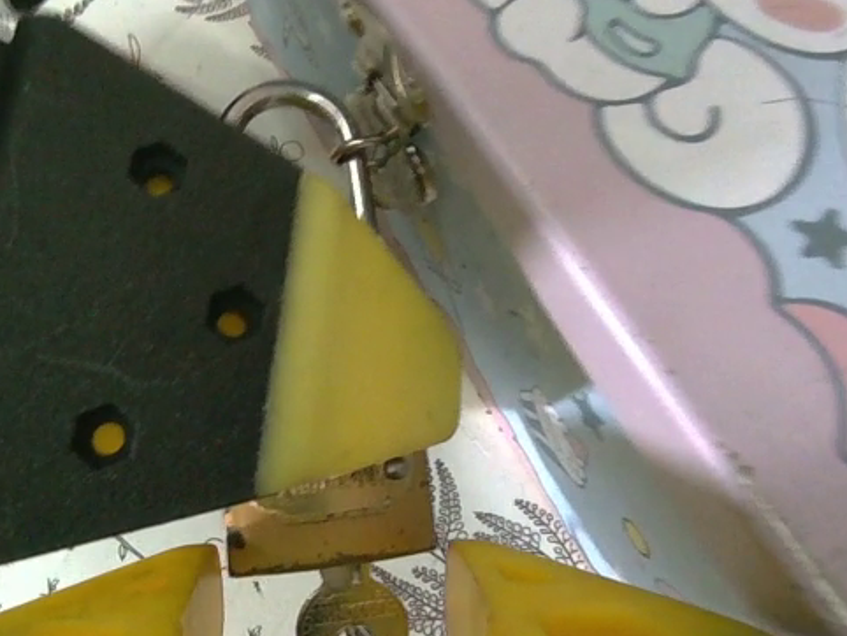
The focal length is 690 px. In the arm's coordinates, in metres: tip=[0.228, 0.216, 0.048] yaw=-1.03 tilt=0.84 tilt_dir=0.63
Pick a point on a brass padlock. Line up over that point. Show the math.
Brass padlock: pixel (331, 529)
Going straight down, the gripper lands at: (334, 577)
Gap right in the image ≈ 0.001 m
Gap up in the image ≈ 0.007 m
Image right, in the arm's axes = (cos(yaw), sin(yaw)) = (cos(-1.03), sin(-1.03)) = (0.515, -0.857)
Image up, in the arm's axes = (-sin(yaw), cos(yaw)) = (0.857, 0.515)
Move = gap right × image right + gap up × image up = 0.001 × (0.515, -0.857) + 0.007 × (0.857, 0.515) = (0.007, 0.003) m
New position = tip + move = (0.228, 0.216) + (0.007, 0.003) = (0.235, 0.219) m
Length of the move = √(0.007² + 0.003²) = 0.008 m
Lined up to begin with (within 0.02 m)? 0.008 < 0.02, so yes
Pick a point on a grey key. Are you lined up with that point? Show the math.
Grey key: pixel (352, 635)
Going straight down, the gripper lands at: (334, 577)
Gap right in the image ≈ 0.002 m
Gap up in the image ≈ -0.007 m
Image right, in the arm's axes = (cos(yaw), sin(yaw)) = (cos(-1.03), sin(-1.03)) = (0.515, -0.857)
Image up, in the arm's axes = (-sin(yaw), cos(yaw)) = (0.857, 0.515)
Move = gap right × image right + gap up × image up = 0.002 × (0.515, -0.857) + (-0.007) × (0.857, 0.515) = (-0.005, -0.005) m
New position = tip + move = (0.228, 0.216) + (-0.005, -0.005) = (0.223, 0.211) m
Length of the move = √((-0.005)² + (-0.005)²) = 0.007 m
Lined up (within 0.02 m)? 0.007 < 0.02, so yes
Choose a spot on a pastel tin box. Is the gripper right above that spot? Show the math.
Pastel tin box: pixel (672, 176)
Going straight down, the gripper lands at: (334, 577)
Gap right in the image ≈ 0.040 m
Gap up in the image ≈ 0.037 m
Image right, in the arm's axes = (cos(yaw), sin(yaw)) = (cos(-1.03), sin(-1.03)) = (0.515, -0.857)
Image up, in the arm's axes = (-sin(yaw), cos(yaw)) = (0.857, 0.515)
Move = gap right × image right + gap up × image up = 0.040 × (0.515, -0.857) + 0.037 × (0.857, 0.515) = (0.052, -0.015) m
New position = tip + move = (0.228, 0.216) + (0.052, -0.015) = (0.280, 0.201) m
Length of the move = √(0.052² + (-0.015)²) = 0.054 m
Lined up (within 0.02 m)? 0.054 ≥ 0.02, so no
